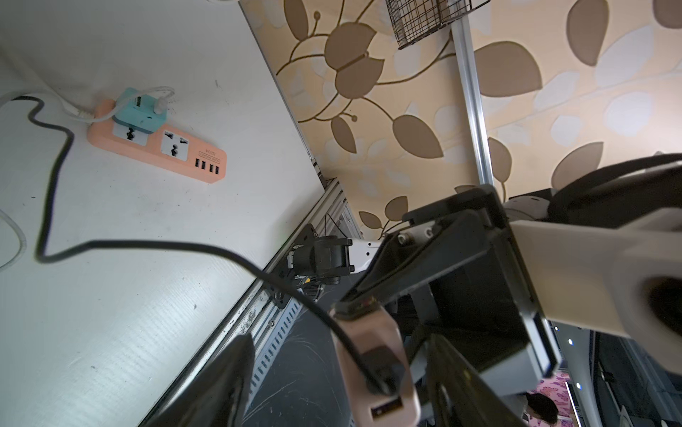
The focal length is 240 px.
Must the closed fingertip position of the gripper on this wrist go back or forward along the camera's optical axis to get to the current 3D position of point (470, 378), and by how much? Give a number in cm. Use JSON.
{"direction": "back", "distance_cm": 2.6}

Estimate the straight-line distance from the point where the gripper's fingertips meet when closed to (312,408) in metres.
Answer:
0.552

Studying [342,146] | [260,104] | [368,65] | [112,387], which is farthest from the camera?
[342,146]

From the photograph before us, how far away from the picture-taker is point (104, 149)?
0.291m

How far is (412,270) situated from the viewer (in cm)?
11.3

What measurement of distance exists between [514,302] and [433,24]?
498 mm

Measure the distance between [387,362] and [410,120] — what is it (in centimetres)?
59.6

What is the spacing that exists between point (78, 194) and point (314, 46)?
541 mm

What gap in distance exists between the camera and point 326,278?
46.8 centimetres

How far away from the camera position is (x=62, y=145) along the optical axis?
26.3 centimetres

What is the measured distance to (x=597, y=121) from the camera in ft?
1.538

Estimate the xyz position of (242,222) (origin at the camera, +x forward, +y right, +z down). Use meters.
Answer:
(0.445, -0.181, 0.017)

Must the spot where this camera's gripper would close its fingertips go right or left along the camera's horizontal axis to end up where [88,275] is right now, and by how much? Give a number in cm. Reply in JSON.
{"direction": "left", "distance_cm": 28.2}

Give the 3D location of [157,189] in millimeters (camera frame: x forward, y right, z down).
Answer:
(333, -256, -31)

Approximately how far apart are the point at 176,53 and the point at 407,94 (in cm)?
46.7

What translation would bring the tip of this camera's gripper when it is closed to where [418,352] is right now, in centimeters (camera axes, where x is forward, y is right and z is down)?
(3.1, 4.2, 1.9)

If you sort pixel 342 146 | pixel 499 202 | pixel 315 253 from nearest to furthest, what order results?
pixel 499 202 < pixel 315 253 < pixel 342 146

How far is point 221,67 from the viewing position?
456 mm

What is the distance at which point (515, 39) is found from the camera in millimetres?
451

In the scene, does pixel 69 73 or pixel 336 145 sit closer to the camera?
pixel 69 73

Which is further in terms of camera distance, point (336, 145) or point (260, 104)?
point (336, 145)

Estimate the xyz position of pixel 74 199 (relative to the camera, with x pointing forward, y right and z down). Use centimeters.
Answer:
(26.4, -29.6, -1.4)

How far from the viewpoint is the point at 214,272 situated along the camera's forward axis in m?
0.387

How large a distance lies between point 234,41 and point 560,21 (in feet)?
2.014

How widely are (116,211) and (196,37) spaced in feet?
1.041

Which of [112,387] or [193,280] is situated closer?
[112,387]

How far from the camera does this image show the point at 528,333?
0.122 m
